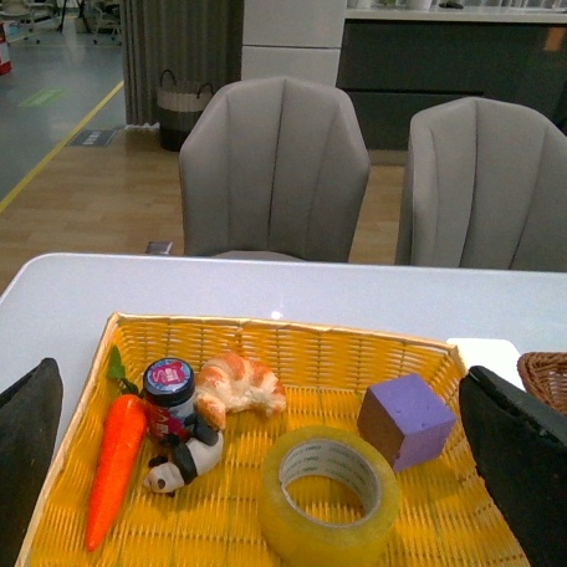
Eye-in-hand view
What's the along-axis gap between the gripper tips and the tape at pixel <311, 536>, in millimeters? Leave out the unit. 137
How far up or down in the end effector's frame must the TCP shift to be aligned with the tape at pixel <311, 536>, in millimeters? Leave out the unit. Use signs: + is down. 274
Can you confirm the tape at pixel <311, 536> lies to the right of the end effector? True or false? true
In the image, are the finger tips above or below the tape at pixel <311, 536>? above
